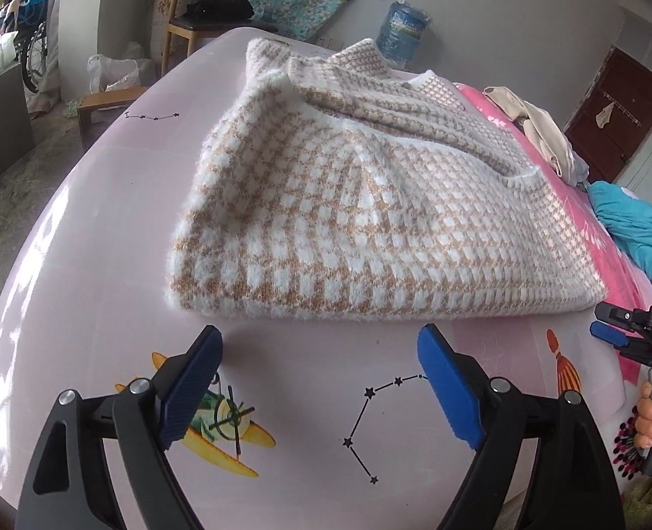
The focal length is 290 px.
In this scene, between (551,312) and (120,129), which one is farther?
(551,312)

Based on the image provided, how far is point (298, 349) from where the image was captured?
0.417 ft

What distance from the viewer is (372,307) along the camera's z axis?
5.13 inches

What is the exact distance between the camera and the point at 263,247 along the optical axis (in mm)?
121

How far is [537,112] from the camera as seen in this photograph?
1.768 feet

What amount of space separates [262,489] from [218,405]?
0.133ft

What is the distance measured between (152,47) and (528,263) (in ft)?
5.99

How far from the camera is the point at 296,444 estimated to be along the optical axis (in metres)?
0.10

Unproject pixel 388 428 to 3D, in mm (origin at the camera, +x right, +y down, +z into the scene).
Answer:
(30, 79, 119)

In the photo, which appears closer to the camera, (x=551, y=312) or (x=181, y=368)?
(x=181, y=368)

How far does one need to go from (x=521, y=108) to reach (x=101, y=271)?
86.7 cm

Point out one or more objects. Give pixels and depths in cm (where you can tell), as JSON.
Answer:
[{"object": "pale pink sheet", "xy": [101, 238], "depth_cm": 11.8}, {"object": "blue garment", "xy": [638, 233]}, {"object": "water jug", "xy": [404, 29]}, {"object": "fuzzy tan-and-white checked sweater", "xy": [356, 219], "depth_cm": 15.3}, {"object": "wooden chair", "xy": [208, 20]}]

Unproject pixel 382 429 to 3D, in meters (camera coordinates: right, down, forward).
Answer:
(0.027, 0.078, 0.117)

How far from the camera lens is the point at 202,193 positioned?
0.378 feet

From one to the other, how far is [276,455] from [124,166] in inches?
7.44

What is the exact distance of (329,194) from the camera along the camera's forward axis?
15.9 centimetres

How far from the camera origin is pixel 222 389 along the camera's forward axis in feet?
0.34

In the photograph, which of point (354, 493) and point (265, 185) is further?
point (265, 185)
